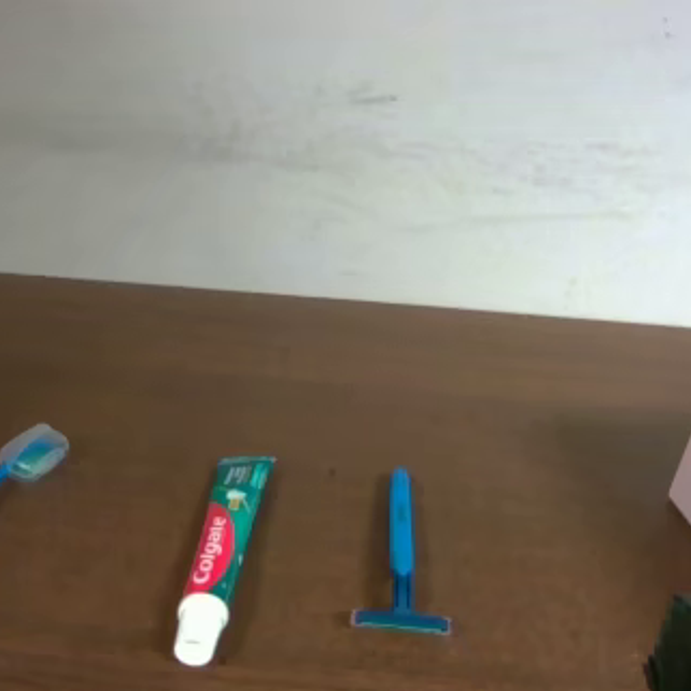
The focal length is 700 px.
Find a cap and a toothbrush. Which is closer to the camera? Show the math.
Cap: at (203, 614), depth ≈ 28.6 cm
Toothbrush: at (35, 450), depth ≈ 39.1 cm
Depths: 28.6 < 39.1
Closer: cap
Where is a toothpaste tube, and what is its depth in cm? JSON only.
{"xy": [242, 472], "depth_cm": 38.0}
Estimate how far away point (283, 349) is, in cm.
53.7
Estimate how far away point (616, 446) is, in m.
0.443
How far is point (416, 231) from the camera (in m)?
0.592
